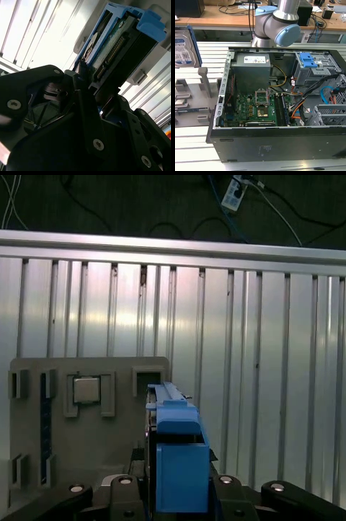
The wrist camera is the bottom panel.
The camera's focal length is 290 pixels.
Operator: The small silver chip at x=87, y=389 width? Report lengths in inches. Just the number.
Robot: 1.3
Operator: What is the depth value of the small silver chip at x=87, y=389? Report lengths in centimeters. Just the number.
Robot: 36.5
